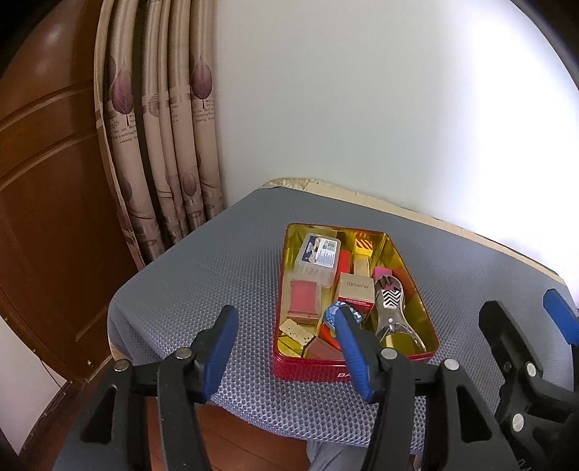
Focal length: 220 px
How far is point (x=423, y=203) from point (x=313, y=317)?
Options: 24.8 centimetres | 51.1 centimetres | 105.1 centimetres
51.1 centimetres
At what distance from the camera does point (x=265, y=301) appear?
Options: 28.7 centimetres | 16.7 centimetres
28.7 centimetres
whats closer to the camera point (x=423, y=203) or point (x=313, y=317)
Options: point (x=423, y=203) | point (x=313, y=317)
point (x=313, y=317)
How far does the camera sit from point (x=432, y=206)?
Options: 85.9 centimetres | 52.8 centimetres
52.8 centimetres
